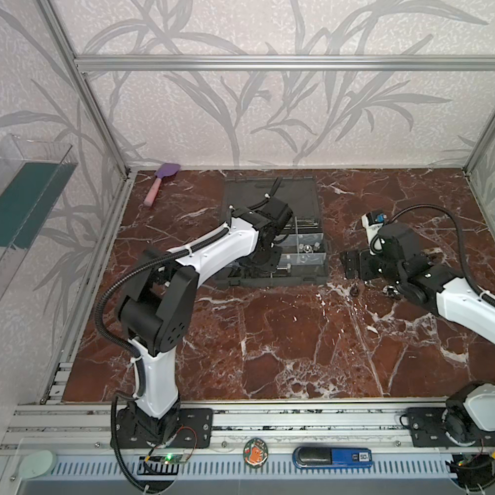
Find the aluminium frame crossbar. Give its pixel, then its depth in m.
(458, 63), 0.964 m
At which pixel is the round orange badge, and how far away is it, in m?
(256, 450), 0.722 m
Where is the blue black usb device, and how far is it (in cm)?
(308, 456), 67.3 cm
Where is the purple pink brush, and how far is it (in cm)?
(168, 168), 125.5 cm
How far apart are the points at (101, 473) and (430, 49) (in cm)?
122.5
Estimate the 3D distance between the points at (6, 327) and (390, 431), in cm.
83.4
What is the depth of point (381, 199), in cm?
117.0
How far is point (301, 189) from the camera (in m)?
1.182
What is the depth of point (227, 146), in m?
1.223
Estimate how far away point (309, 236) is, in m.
1.035
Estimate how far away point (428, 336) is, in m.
0.882
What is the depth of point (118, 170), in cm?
123.9
